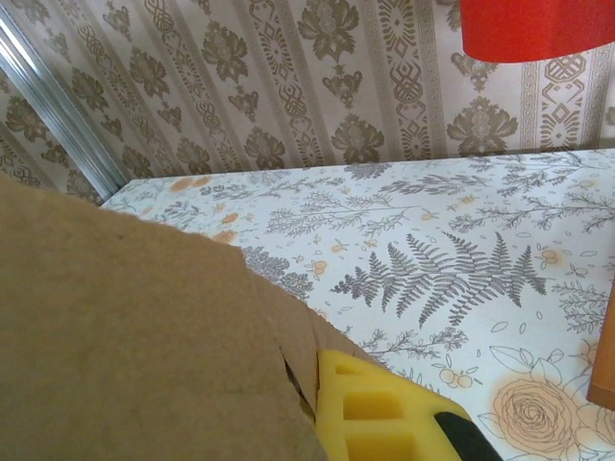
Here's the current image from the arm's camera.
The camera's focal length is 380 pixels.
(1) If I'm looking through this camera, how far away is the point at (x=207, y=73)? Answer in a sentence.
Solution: Looking through the camera, the point at (x=207, y=73) is about 19.2 inches away.
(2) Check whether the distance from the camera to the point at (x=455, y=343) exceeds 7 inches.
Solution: Yes
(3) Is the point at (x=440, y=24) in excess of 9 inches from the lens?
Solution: Yes
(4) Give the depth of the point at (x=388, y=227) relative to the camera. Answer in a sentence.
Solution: The camera depth at the point at (x=388, y=227) is 14.1 inches.
